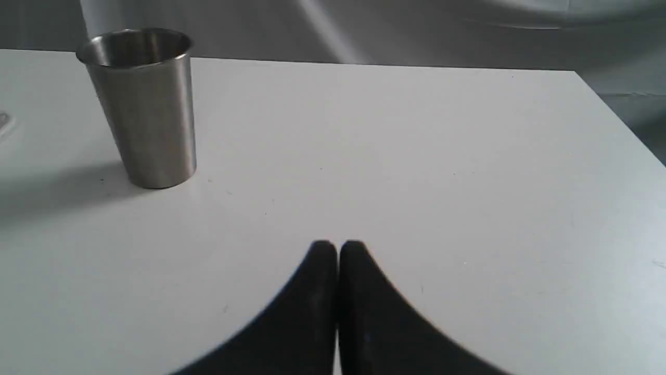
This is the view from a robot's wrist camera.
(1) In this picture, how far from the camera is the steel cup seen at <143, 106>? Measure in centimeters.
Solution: 38.0 centimeters
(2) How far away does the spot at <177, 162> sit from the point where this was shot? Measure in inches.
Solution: 16.9 inches
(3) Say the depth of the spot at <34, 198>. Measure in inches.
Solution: 16.6 inches
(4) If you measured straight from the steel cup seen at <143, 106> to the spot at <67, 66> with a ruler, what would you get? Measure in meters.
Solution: 0.370 meters
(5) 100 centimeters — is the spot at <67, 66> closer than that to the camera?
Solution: yes
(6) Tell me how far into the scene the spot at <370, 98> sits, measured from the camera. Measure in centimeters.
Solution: 61.5 centimeters
